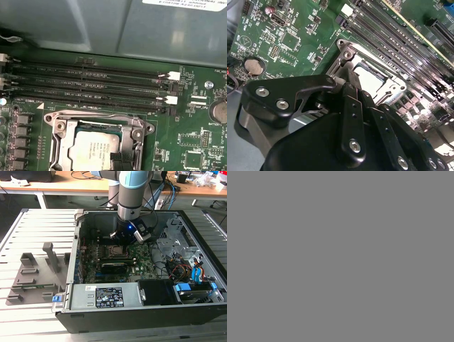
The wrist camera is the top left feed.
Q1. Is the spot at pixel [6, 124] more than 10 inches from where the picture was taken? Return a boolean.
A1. False

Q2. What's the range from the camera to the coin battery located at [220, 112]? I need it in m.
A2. 0.170 metres

